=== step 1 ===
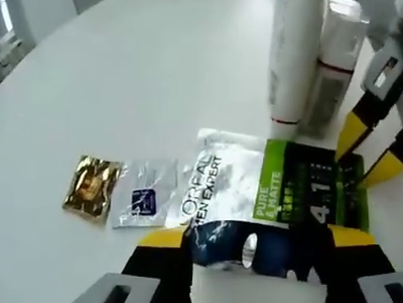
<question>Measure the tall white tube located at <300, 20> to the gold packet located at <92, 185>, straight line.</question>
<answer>8.7 inches</answer>
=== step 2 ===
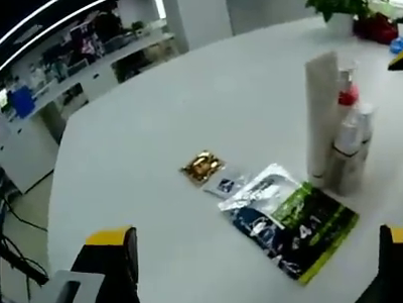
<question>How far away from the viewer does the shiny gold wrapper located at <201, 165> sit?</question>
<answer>15.2 inches</answer>
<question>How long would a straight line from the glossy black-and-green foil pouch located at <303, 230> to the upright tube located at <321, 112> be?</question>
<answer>5.7 inches</answer>
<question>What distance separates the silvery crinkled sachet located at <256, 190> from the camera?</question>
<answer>12.0 inches</answer>
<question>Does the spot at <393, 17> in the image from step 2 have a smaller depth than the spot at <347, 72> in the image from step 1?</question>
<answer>no</answer>
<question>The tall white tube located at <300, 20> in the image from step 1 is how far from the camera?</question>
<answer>3.5 inches</answer>
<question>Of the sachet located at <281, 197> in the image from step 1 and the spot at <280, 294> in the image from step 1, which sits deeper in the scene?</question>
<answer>the sachet located at <281, 197> in the image from step 1</answer>
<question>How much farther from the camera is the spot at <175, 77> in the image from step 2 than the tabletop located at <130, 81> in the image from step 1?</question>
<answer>21.0 inches</answer>
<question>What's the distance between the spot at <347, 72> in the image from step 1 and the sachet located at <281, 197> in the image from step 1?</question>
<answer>4.2 inches</answer>
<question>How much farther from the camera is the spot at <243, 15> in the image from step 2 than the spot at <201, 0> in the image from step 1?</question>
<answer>90.5 inches</answer>
